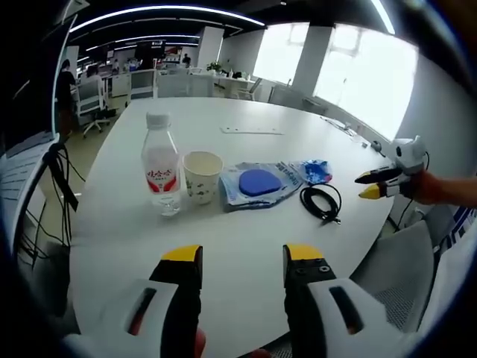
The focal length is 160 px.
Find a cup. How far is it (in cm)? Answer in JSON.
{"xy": [203, 165], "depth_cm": 28.7}
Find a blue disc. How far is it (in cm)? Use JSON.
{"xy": [256, 182], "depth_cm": 36.2}
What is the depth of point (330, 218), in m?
0.327
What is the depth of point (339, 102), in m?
2.220
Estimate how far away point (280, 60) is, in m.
3.128
